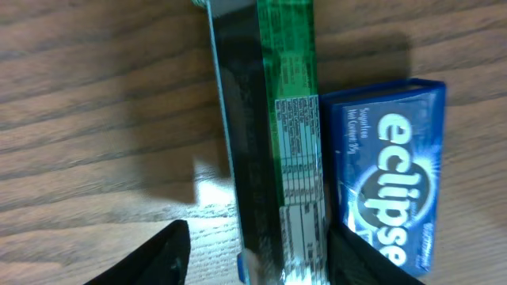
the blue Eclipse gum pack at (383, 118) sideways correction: Right 4 centimetres
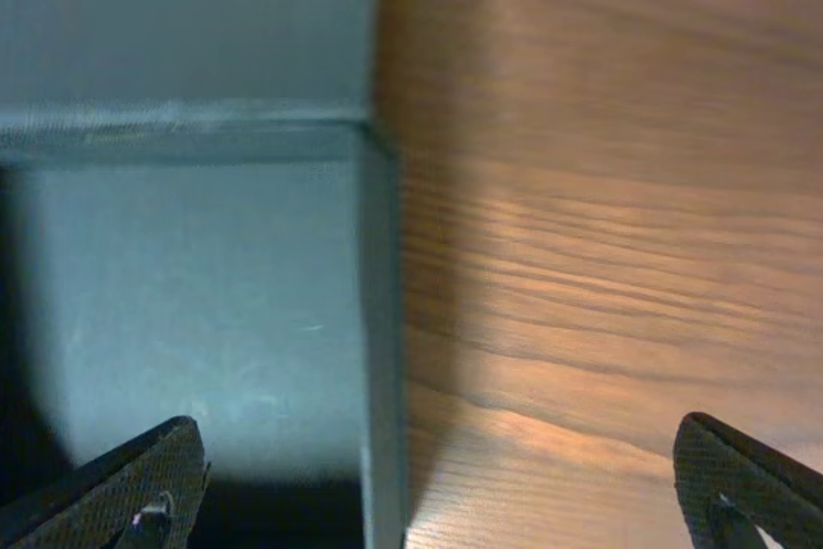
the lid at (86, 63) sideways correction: Left 10 centimetres
